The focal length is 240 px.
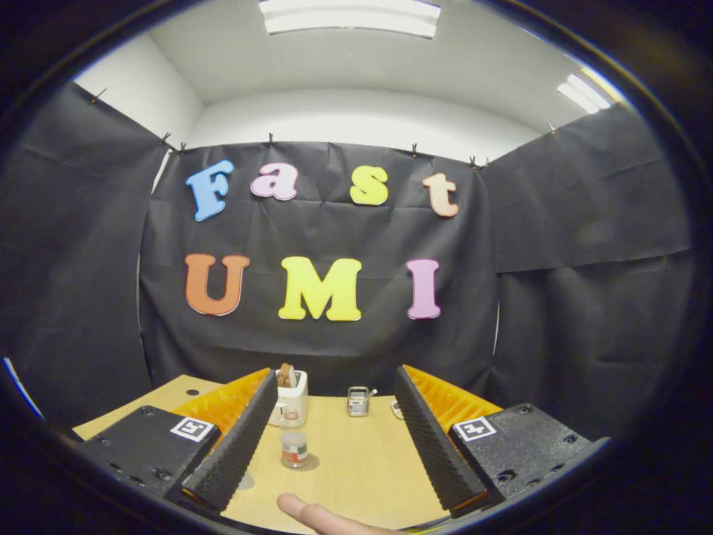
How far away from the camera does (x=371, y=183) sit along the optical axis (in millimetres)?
1166

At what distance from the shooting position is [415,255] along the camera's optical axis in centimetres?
110.9

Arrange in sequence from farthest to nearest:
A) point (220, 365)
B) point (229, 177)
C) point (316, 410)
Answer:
point (229, 177) > point (220, 365) > point (316, 410)

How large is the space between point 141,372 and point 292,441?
1004 millimetres

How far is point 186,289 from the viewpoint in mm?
922

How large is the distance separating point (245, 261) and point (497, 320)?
127.7 cm

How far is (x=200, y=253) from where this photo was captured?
97.2 centimetres

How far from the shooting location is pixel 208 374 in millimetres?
856

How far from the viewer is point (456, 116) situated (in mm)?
1439

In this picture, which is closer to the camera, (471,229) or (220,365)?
(220,365)

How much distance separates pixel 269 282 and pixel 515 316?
3.832 feet

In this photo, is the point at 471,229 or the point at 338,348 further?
the point at 471,229

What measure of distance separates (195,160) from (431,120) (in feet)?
5.247

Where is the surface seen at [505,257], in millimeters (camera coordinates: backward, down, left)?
(-1092, -66, -772)

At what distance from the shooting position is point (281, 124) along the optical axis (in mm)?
1250

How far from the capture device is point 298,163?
44.74 inches

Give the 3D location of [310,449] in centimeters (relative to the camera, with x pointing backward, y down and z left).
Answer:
(-45.8, 54.8, 10.7)
